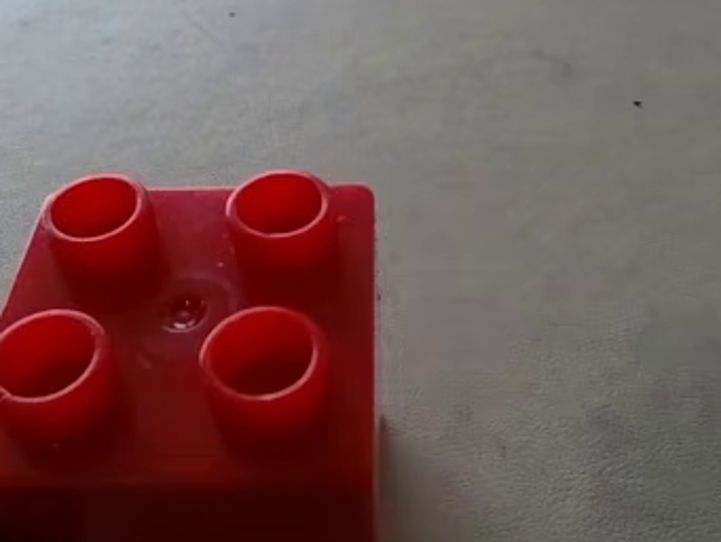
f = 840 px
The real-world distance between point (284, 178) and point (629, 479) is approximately 2.0 inches.
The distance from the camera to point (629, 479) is 3.6 inches.
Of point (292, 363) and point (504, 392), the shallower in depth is point (292, 363).
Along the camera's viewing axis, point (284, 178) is 3.0 inches out.
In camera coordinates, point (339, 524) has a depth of 2.6 inches.
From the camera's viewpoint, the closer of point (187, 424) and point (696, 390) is point (187, 424).
